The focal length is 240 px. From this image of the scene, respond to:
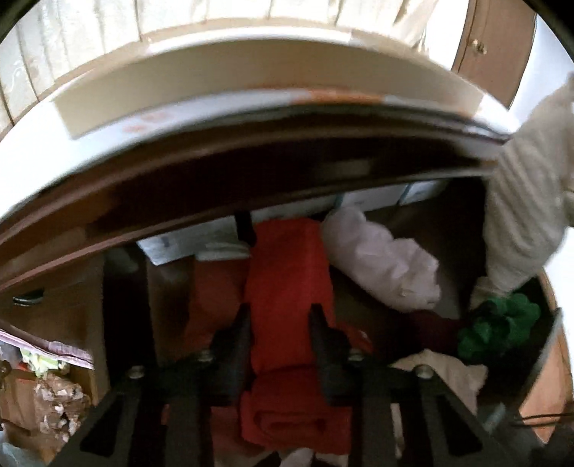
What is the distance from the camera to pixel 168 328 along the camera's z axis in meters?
0.173

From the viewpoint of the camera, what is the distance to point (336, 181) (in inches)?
5.24

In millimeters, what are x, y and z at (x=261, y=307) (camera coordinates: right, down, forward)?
(-14, 40, 120)

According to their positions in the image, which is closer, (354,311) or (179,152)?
(179,152)

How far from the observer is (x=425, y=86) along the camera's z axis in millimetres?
115

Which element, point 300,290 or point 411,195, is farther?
point 411,195

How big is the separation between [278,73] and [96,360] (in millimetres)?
184

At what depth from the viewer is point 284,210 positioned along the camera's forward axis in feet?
0.752

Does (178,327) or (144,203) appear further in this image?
(178,327)

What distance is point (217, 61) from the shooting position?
0.086m

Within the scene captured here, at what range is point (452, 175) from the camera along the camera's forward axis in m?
0.173

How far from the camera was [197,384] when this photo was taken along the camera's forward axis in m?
0.061

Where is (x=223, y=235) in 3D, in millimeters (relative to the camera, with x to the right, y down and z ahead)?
(-61, 2, 218)

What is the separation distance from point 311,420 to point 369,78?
180 mm

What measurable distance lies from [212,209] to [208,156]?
4.2cm

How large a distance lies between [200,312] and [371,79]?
0.593 feet

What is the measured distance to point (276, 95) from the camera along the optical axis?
0.089 meters

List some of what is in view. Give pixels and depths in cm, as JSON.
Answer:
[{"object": "drawer", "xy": [420, 220], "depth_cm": 27.3}]
